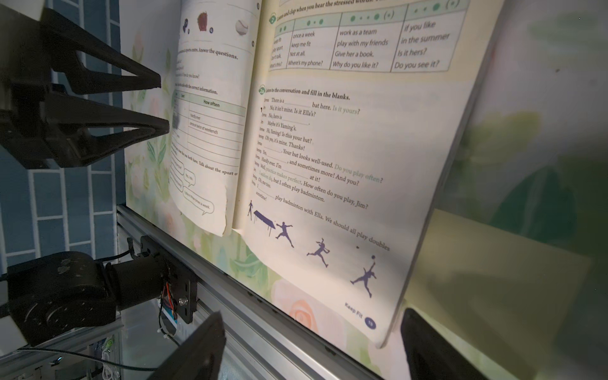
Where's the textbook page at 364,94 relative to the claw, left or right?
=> Right
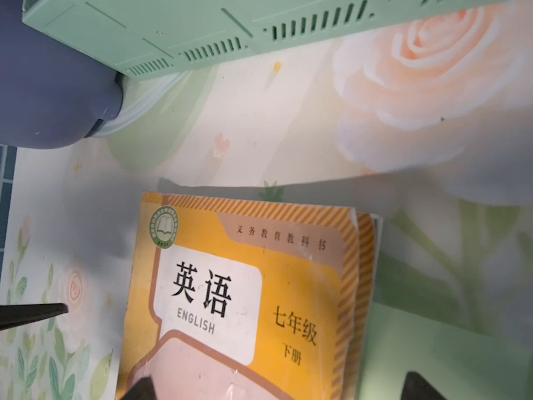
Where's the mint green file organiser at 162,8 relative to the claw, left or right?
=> Left
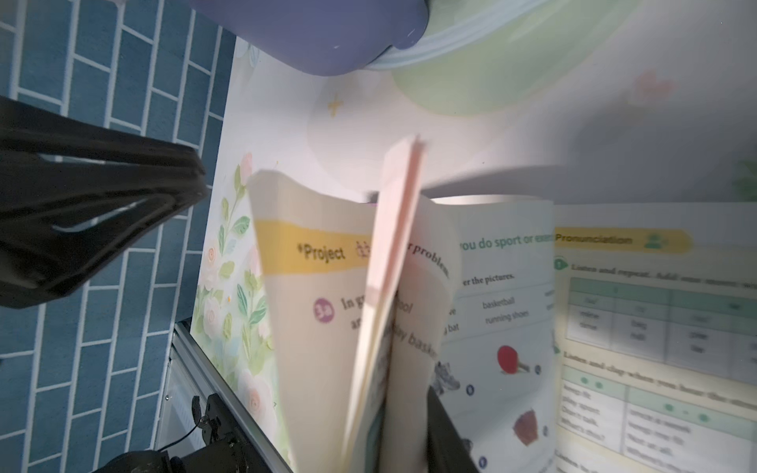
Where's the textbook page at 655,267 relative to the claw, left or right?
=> Right
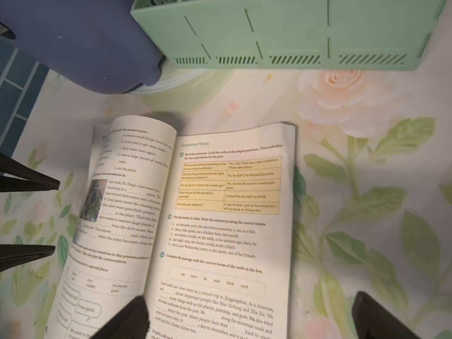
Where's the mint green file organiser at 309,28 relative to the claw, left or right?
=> Right
